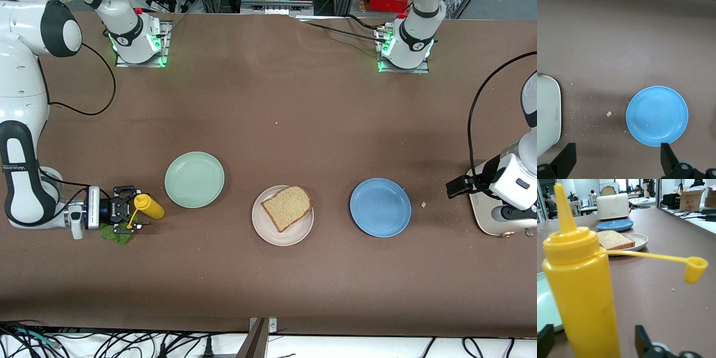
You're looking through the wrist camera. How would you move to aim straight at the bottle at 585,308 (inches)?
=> left by 0.2; up by 1.6
